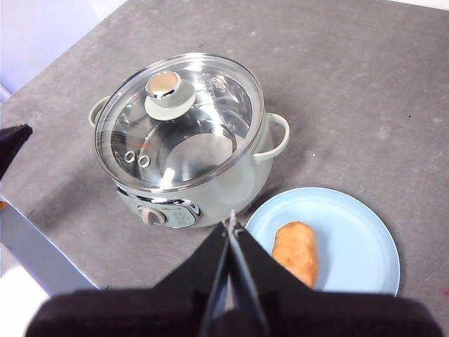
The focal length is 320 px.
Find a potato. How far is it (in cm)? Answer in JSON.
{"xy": [296, 251], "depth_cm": 38.7}
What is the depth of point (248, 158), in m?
0.398
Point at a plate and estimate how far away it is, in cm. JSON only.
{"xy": [355, 235], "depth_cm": 43.2}
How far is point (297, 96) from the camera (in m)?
0.590
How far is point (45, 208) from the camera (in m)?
0.571
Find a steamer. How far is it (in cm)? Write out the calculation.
Pixel: (243, 184)
Endpoints: (118, 192), (261, 88)
Apparent size = √((261 - 118)² + (192 - 88)²) = 177 px
Real size ≈ 23.5 cm
Distance = focal length · real size / apparent size = 320 · 23.5 / 177 = 42.5 cm
